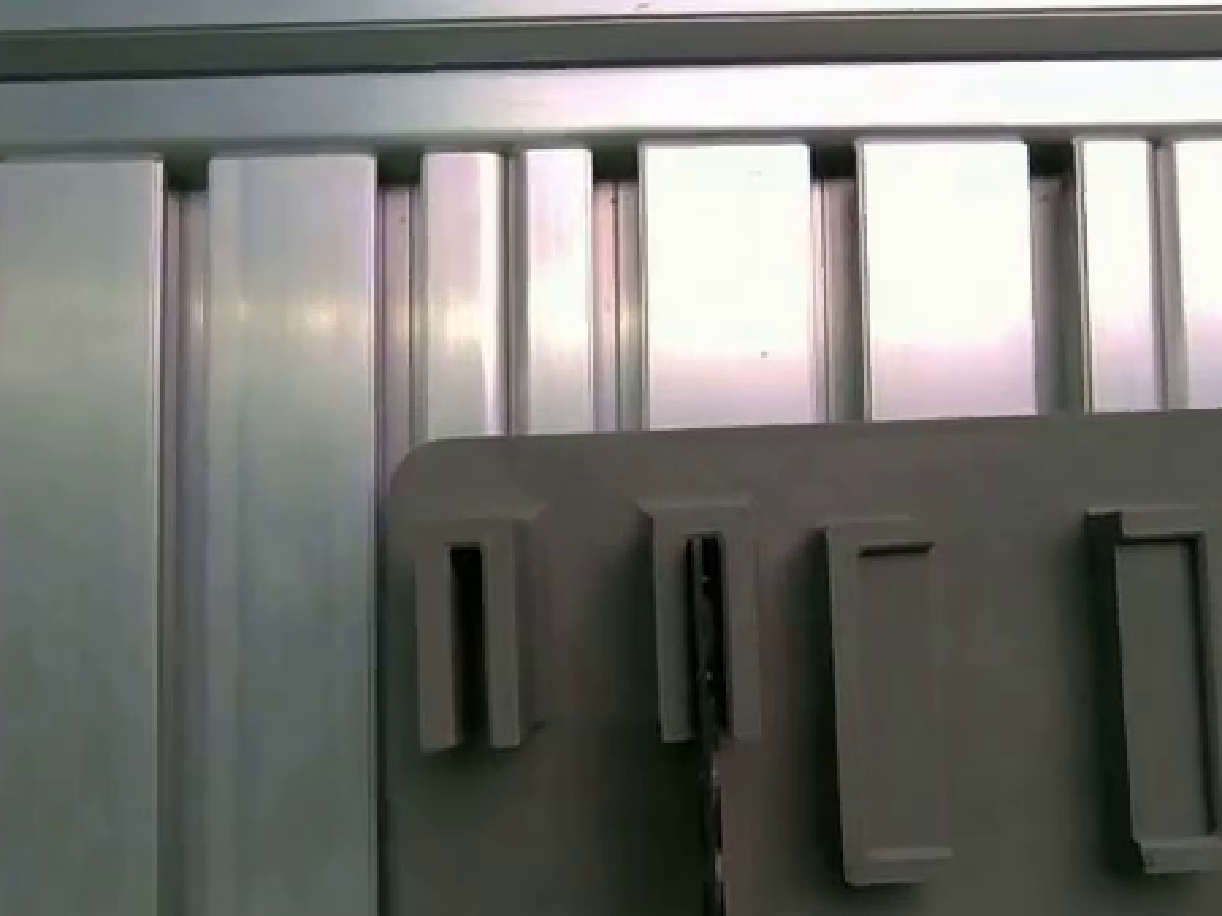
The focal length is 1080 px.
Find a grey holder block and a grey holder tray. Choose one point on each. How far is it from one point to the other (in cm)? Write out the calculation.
Grey holder block: at (1161, 562), depth ≈ 17.5 cm
Grey holder tray: at (1101, 746), depth ≈ 18.2 cm
Offset across the image ≈ 3.2 cm
Depth offset = 18.2 − 17.5 = 0.7 cm
Straight-line distance = √(offset across the image² + depth offset²) = √(3.2² + 0.7²) = 3.3 cm
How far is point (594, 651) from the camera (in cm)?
18.5
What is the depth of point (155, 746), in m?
0.189
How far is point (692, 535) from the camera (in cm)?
16.4
